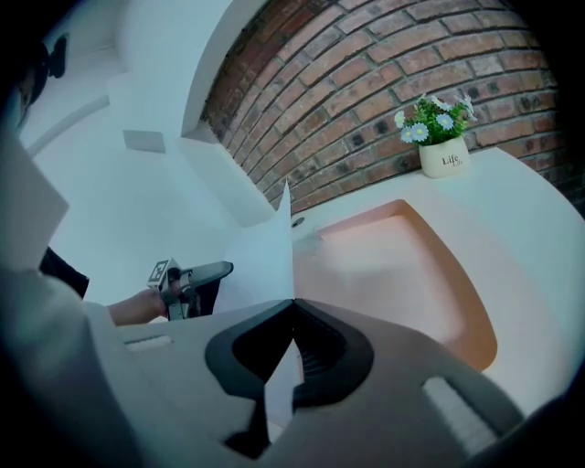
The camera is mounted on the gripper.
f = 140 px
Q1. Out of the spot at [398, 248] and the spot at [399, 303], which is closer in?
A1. The spot at [399, 303].

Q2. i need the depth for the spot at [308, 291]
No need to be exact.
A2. Approx. 24 centimeters.

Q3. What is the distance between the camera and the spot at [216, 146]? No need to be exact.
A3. Approx. 57 centimeters.

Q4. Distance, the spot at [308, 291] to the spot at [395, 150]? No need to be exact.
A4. Approx. 43 centimeters.

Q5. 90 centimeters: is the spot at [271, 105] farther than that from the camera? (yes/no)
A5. No.

